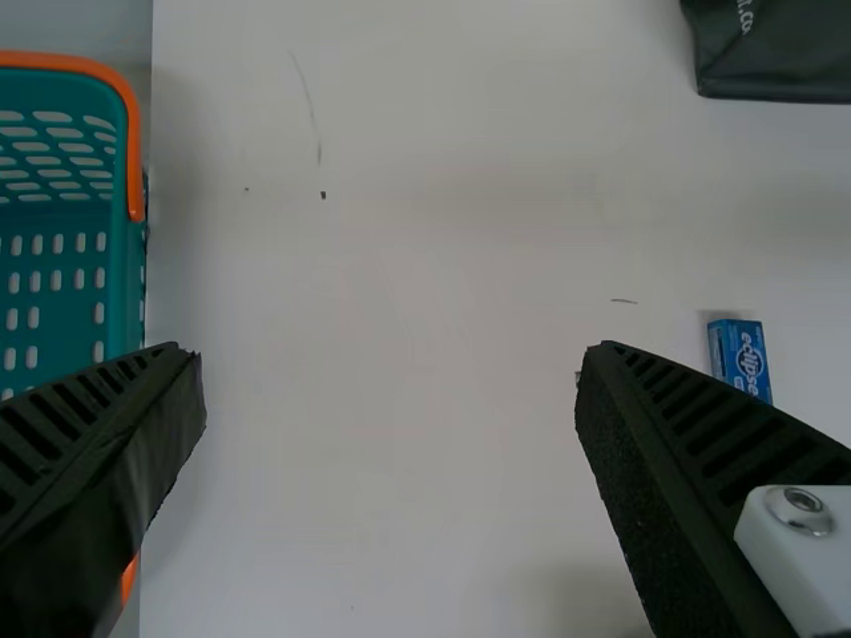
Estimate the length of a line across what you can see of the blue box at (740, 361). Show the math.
Actual size ~ 4.1 cm
Edges: (711, 365), (765, 358)
Size in pixels = sqrt((765 - 711)**2 + (365 - 358)**2) = 54 px
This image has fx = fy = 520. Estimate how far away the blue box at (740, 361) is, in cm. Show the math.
Depth = focal length * actual size / size in pixels = 520 * 4.1 / 54 = 39.5 cm
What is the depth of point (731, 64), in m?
0.463
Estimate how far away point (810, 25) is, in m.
0.440
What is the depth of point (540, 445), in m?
0.390
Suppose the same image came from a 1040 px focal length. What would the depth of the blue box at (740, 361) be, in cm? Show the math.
Depth = focal length * actual size / size in pixels = 1040 * 4.1 / 54 = 79.0 cm
